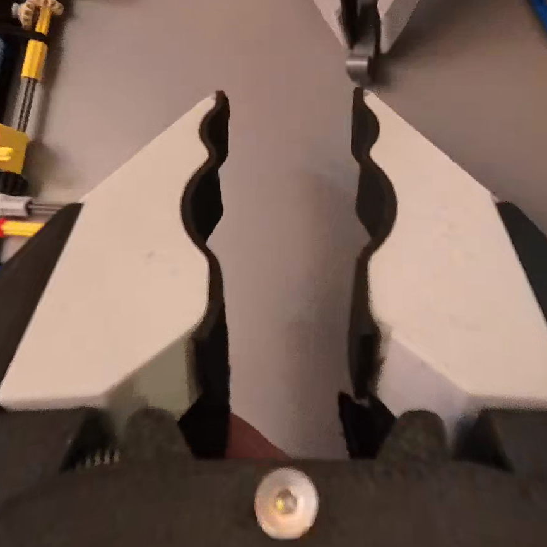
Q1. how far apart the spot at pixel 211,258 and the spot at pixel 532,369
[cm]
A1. 4.8 centimeters.

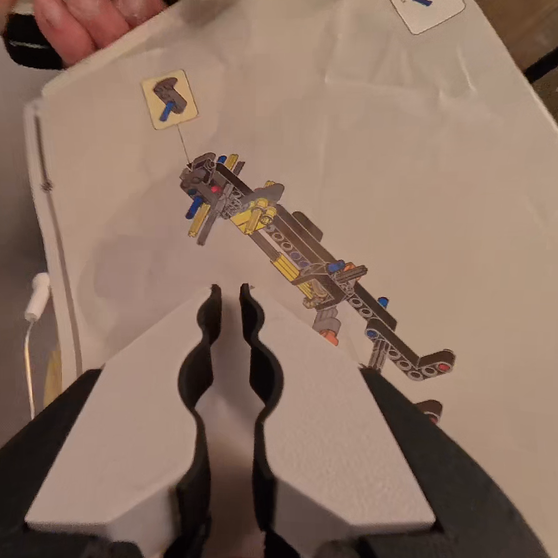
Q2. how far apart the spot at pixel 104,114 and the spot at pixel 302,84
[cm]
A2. 9.1 centimeters.

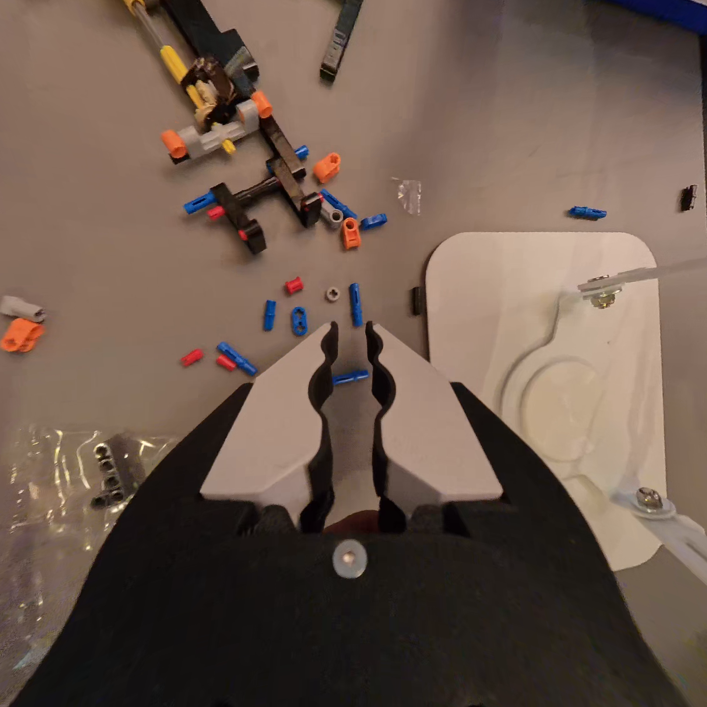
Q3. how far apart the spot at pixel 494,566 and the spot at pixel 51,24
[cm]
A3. 27.6 centimeters.

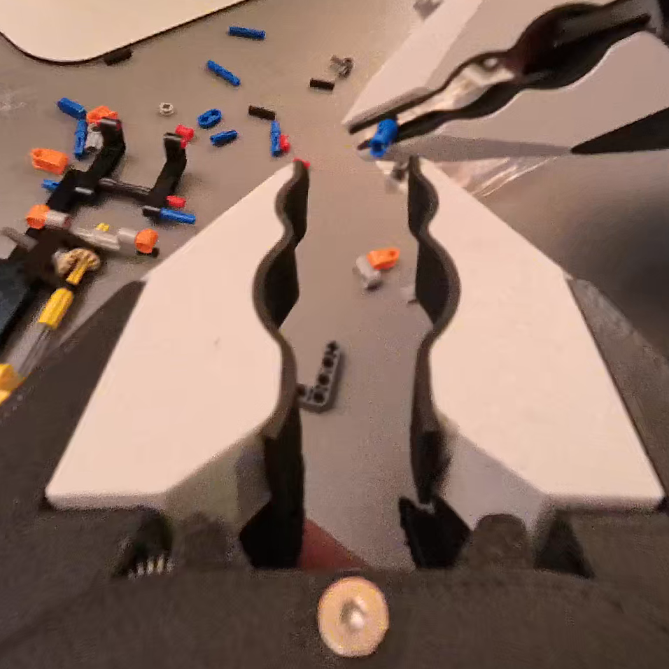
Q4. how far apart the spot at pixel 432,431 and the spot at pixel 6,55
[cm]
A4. 34.3 centimeters.

